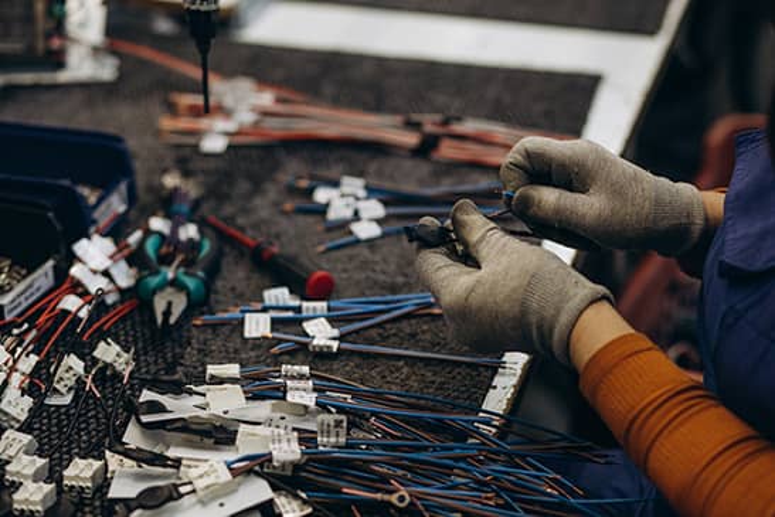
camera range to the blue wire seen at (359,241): 122.9 cm
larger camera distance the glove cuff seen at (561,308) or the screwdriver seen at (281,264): The screwdriver
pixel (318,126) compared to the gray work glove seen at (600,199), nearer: The gray work glove seen at (600,199)
